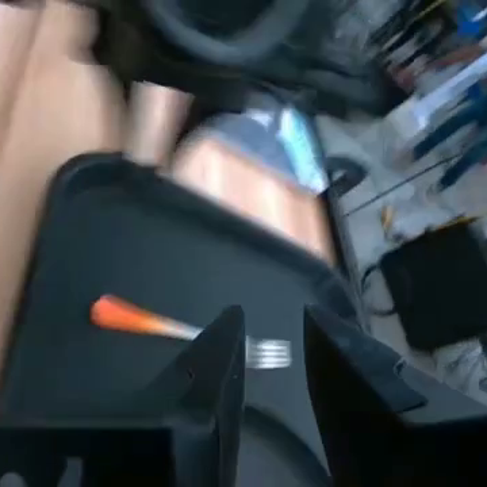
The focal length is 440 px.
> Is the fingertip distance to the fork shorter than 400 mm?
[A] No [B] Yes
B
